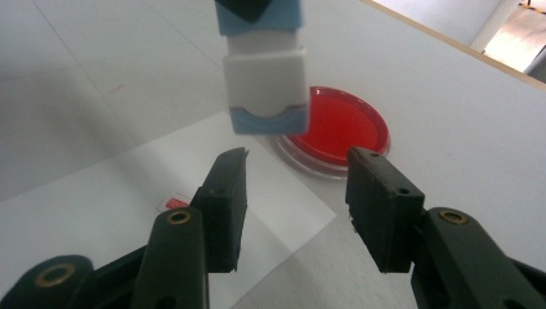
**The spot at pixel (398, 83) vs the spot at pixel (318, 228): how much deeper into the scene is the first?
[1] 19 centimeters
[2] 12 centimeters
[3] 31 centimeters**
2

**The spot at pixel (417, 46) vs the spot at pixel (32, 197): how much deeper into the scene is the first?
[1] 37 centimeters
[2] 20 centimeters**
2

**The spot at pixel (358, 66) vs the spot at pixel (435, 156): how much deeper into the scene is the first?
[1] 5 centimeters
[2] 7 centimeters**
2

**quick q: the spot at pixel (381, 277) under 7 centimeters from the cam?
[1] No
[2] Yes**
1

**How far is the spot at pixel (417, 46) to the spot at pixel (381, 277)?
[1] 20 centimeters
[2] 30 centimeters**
2

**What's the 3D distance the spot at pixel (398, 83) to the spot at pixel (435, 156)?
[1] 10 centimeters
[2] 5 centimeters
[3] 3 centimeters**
1

